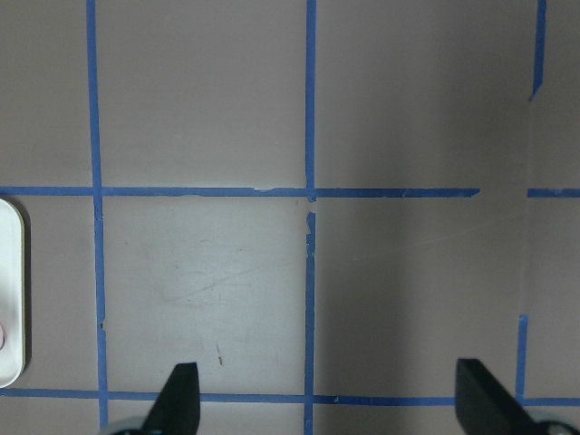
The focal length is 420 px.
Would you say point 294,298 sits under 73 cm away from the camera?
Yep.
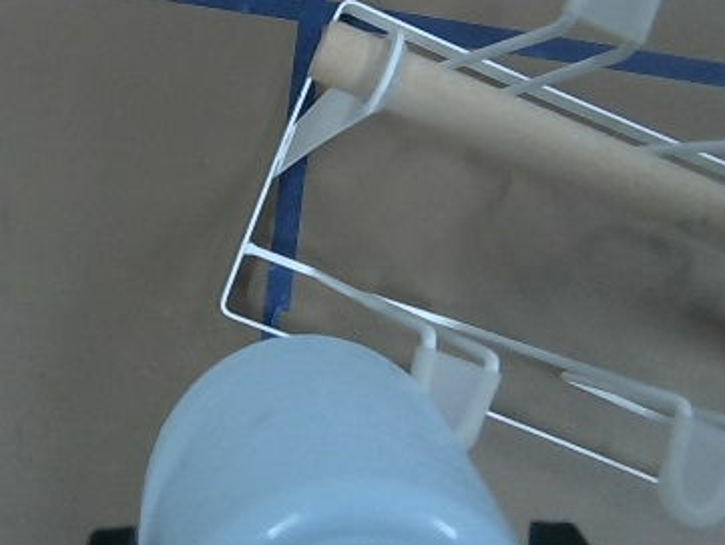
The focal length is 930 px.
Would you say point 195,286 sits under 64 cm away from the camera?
Yep.
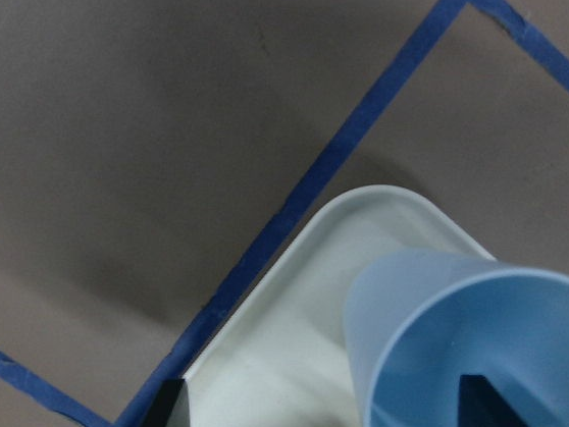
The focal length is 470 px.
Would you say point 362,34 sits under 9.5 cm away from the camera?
Nope.
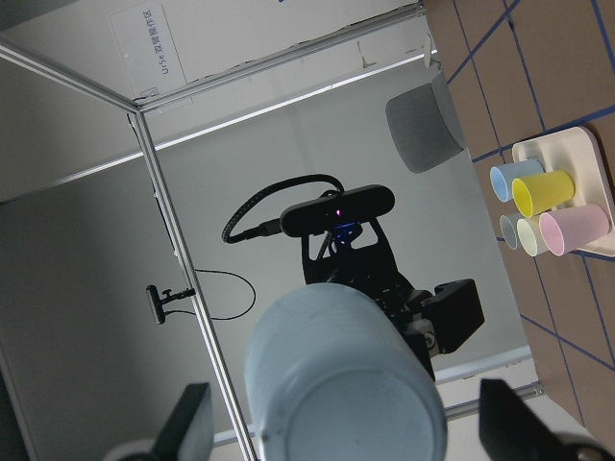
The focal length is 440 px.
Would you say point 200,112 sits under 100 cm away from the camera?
Nope.
